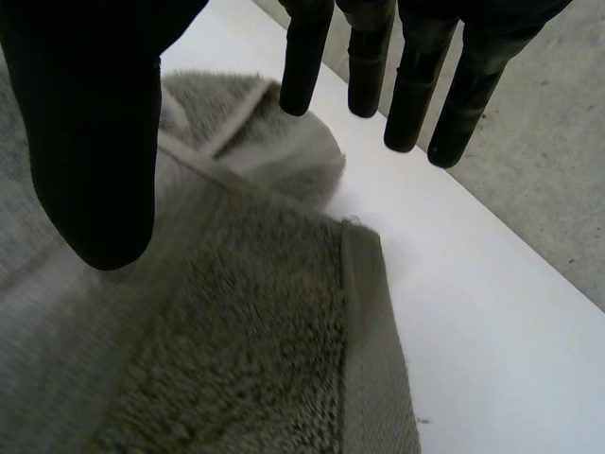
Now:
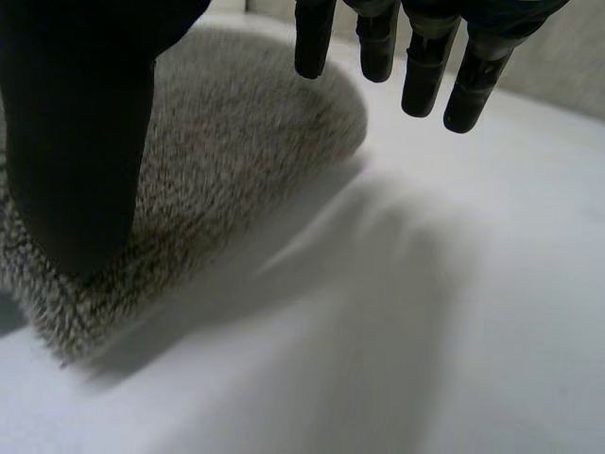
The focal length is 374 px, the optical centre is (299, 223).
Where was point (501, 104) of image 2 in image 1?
[328, 88]
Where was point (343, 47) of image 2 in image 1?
out of view
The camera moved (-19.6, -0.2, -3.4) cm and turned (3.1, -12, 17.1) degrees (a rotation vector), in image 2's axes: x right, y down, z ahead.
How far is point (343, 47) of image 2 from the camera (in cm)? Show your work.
Same point in image 1: out of view, so can't triangulate
Depth by eye ≈ 68.9 cm
